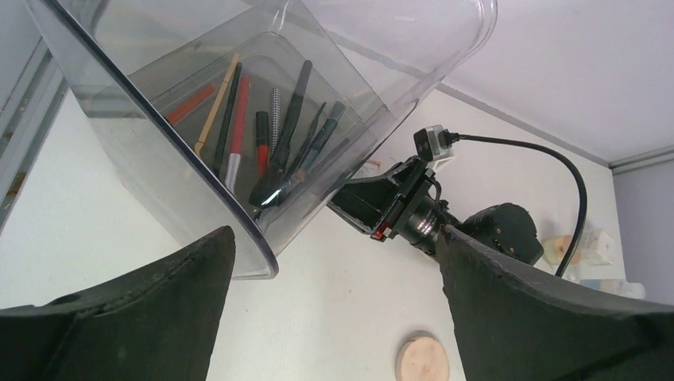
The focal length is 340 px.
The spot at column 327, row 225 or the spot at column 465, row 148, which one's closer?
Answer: The spot at column 327, row 225
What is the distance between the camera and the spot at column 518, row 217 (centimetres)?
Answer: 33.5 centimetres
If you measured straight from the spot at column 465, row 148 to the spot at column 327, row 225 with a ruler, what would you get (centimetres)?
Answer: 33.6 centimetres
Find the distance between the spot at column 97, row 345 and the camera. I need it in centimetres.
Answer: 6.4 centimetres
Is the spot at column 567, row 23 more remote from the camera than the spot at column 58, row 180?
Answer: Yes
